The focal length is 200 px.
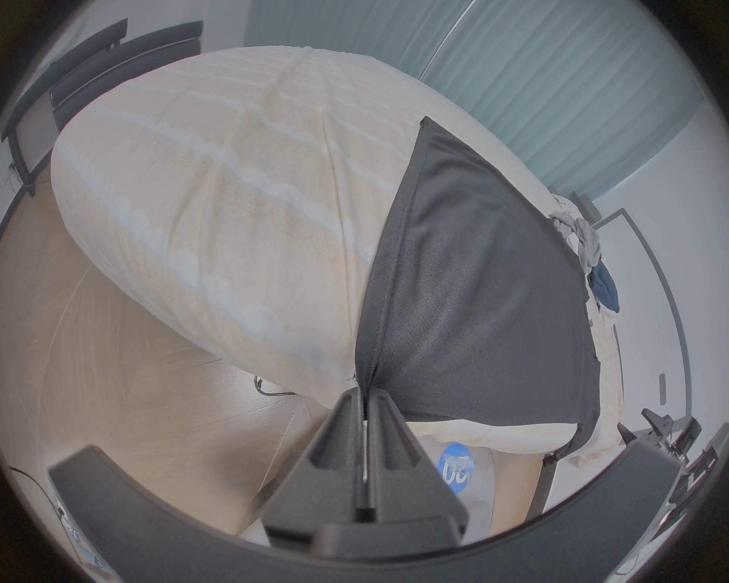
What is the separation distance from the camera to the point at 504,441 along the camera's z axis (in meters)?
0.141

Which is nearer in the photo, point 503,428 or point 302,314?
point 302,314

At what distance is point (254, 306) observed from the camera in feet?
0.303

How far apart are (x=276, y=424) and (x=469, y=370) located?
469mm

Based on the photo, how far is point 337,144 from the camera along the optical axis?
160 millimetres

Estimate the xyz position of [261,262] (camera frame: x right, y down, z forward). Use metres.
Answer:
(-0.054, -0.016, 0.098)

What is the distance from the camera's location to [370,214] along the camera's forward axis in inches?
5.50

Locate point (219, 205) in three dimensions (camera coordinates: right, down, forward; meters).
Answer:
(-0.086, -0.051, 0.097)

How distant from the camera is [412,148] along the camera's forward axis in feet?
0.711

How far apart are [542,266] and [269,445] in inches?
25.50

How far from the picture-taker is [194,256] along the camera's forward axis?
8.5 centimetres

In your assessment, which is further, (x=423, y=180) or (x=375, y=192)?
(x=423, y=180)

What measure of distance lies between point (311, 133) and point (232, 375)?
19.88 inches

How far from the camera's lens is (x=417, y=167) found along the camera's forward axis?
19.0 centimetres

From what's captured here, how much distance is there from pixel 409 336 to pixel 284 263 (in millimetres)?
83

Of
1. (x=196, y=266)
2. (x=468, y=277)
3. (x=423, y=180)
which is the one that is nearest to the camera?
(x=196, y=266)

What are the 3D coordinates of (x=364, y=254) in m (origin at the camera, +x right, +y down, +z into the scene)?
(0.001, -0.024, 0.125)

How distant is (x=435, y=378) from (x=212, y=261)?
0.147 m

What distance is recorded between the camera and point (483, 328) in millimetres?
142

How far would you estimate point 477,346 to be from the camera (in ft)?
0.442

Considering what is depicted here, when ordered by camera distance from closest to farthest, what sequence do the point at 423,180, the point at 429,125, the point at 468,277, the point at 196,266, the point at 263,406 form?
the point at 196,266
the point at 468,277
the point at 423,180
the point at 429,125
the point at 263,406

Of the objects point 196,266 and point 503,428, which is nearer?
point 196,266

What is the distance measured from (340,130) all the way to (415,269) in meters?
0.170
